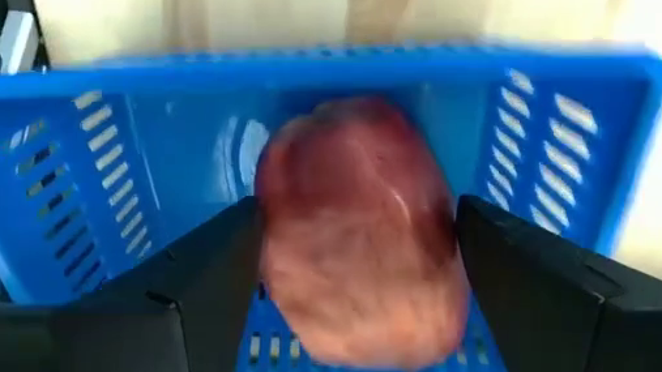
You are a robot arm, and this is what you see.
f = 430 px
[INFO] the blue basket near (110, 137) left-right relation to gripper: left
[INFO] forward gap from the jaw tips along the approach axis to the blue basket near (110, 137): 0.05 m
